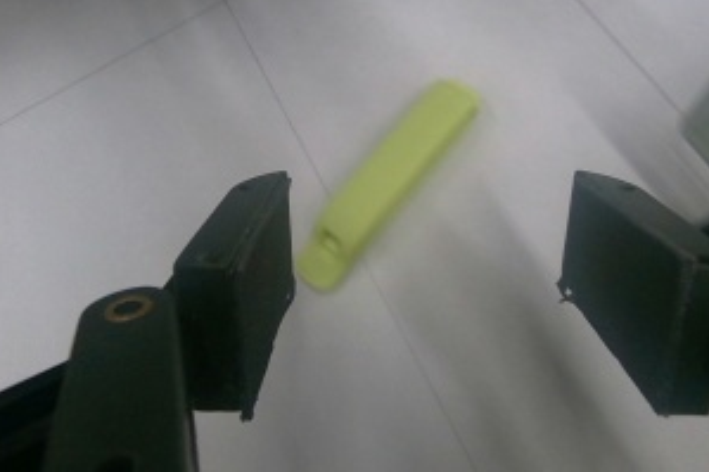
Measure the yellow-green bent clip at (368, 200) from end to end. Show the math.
Physical size ≈ 6.6 cm
Edge pixels: (305, 278), (461, 86)
Size in the image = √((461 − 305)² + (278 − 86)²) = 247 px
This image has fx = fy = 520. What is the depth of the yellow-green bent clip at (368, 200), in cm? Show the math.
Depth = focal length × physical size ÷ size in the image = 520 × 6.6 ÷ 247 = 13.9 cm
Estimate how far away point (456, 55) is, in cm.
15.3
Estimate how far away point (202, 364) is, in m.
0.070
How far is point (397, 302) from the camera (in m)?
0.132
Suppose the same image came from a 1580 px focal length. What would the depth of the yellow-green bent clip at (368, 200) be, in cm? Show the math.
Depth = focal length × physical size ÷ size in the image = 1580 × 6.6 ÷ 247 = 42.2 cm
